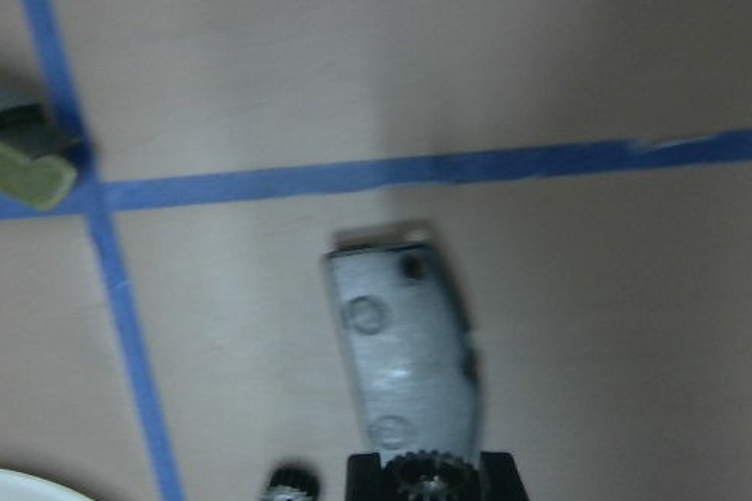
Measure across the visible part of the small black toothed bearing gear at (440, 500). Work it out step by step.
Physical span ~ 1.9 cm
Edges: (385, 500), (480, 500)
Span in the image = 480 - 385 = 95 px
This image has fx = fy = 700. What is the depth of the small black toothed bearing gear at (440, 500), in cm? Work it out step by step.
Distance from the camera = focal length * physical span / span in the image = 700 * 1.9 / 95 = 14.0 cm
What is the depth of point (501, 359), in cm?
23.9
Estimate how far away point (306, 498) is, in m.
0.26
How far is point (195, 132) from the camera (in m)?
0.23
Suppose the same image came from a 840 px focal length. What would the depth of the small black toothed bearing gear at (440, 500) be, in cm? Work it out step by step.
Distance from the camera = focal length * physical span / span in the image = 840 * 1.9 / 95 = 16.8 cm
